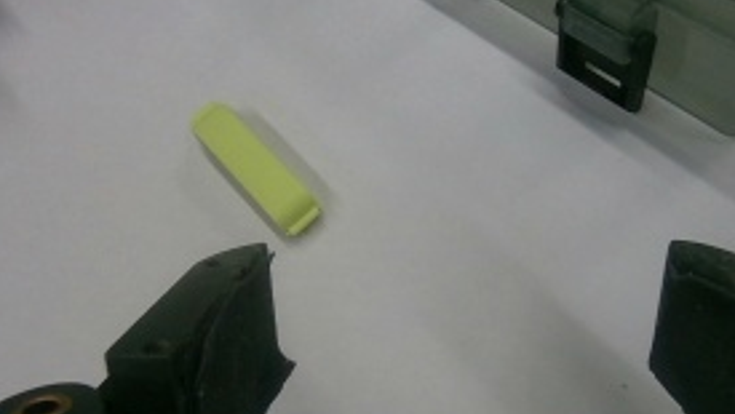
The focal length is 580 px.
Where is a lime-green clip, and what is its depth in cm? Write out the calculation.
Position in the image: (257, 169)
Edge pixels: (236, 185), (272, 153)
Size in pixels = sqrt((272 - 236)^2 + (185 - 153)^2) = 48 px
True size: about 1.4 cm
Depth = focal length * true size / size in pixels = 580 * 1.4 / 48 = 16.9 cm
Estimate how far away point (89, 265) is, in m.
0.19
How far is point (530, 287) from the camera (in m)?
0.15
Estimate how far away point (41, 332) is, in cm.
18.3
